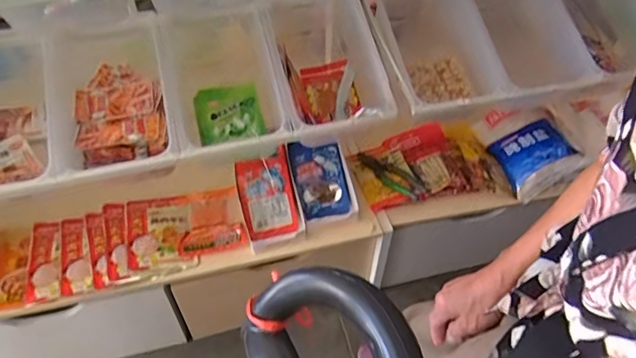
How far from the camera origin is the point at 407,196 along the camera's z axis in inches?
42.68

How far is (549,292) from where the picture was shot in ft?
1.27

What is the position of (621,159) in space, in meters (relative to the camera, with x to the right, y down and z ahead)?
(0.159, -0.010, 0.249)

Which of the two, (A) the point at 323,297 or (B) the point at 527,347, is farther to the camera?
(B) the point at 527,347

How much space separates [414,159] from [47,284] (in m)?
0.85

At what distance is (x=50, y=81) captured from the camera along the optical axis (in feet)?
2.93

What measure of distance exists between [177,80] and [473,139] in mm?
728

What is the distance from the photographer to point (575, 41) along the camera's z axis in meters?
1.00

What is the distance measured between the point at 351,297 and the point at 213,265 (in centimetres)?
72.1

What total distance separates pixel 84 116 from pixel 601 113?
124.7 cm

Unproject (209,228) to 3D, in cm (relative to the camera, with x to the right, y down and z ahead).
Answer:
(-23.4, 10.7, 102.6)

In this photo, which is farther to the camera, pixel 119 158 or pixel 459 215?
pixel 459 215

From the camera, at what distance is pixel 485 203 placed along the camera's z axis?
1.14 meters

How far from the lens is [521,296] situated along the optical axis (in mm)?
419

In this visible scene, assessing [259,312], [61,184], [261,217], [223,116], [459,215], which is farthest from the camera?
[459,215]

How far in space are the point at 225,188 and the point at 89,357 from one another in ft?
1.72

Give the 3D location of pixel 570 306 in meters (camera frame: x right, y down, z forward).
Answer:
(0.151, 0.076, 0.284)

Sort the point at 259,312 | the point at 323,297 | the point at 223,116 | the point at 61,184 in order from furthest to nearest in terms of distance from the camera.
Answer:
the point at 223,116, the point at 61,184, the point at 259,312, the point at 323,297

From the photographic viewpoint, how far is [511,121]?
1.23 m

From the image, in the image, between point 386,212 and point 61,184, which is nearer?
point 61,184

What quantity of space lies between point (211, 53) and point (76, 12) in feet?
1.43

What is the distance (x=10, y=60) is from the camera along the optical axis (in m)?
0.97

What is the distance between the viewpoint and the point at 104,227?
3.386 feet
